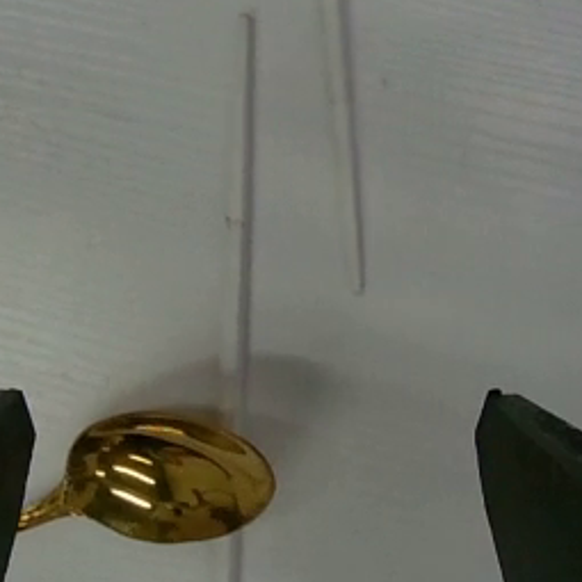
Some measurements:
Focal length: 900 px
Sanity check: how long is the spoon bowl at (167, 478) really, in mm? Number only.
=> 57
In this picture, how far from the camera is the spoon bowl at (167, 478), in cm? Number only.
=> 22.8
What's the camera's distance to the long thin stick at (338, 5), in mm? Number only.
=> 211
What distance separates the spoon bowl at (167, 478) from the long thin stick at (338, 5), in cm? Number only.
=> 12.3
